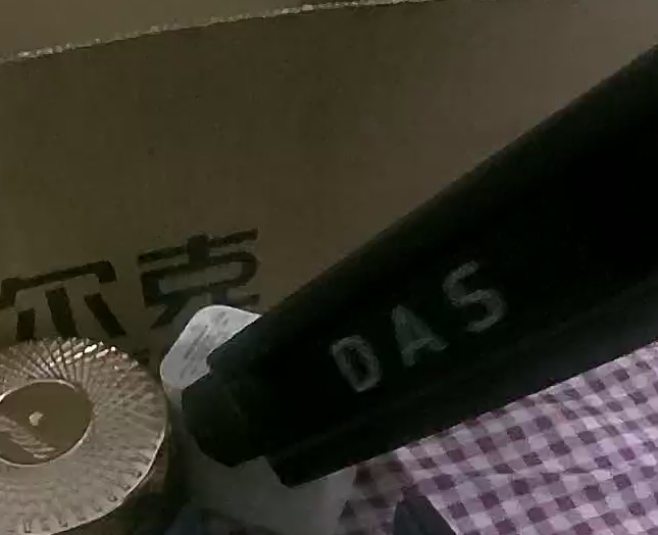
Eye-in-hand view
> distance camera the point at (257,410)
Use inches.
3.7 in
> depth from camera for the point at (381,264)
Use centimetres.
7.2 cm
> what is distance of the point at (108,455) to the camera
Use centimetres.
15.4 cm
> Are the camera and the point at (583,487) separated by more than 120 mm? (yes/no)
yes
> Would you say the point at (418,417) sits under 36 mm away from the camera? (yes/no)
no
